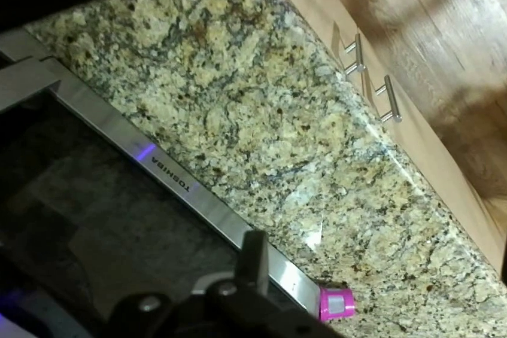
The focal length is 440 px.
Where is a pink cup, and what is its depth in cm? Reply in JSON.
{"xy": [337, 304], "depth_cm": 57.6}
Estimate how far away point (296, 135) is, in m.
0.475
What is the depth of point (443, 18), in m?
1.219
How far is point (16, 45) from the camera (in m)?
0.402
